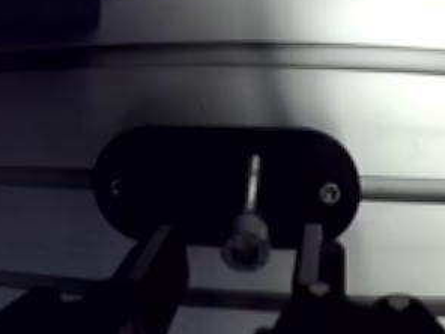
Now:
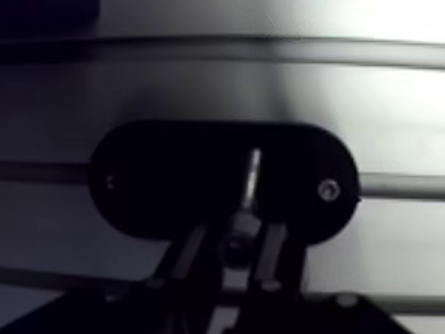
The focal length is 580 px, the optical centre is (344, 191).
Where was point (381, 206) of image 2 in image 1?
[378, 209]
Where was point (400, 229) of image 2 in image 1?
[398, 231]
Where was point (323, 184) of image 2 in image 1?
[325, 187]
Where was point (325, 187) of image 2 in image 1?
[326, 190]
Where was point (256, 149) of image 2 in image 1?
[256, 154]
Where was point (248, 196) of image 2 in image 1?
[251, 200]
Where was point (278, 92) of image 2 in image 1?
[278, 97]
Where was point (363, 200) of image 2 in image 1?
[362, 203]
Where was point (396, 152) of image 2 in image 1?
[394, 156]
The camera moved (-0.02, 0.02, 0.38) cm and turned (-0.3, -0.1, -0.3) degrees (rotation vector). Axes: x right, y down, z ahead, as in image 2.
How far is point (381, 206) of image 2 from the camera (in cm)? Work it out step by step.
Match in image 1: (378, 209)
Lens distortion: small
Corrected for the turn = (378, 209) rotated by (0.3, 0.1, 0.3) degrees = (379, 206)
Parallax in x = 379 - 381 = -2 px, too small to triangulate
Estimated depth ≈ 22.1 cm
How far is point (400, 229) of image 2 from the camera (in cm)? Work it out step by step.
Match in image 1: (398, 231)
Lens distortion: small
Corrected for the turn = (398, 231) rotated by (0.3, 0.1, 0.3) degrees = (399, 228)
Parallax in x = 399 - 400 = -1 px, too small to triangulate
Estimated depth ≈ 22.4 cm
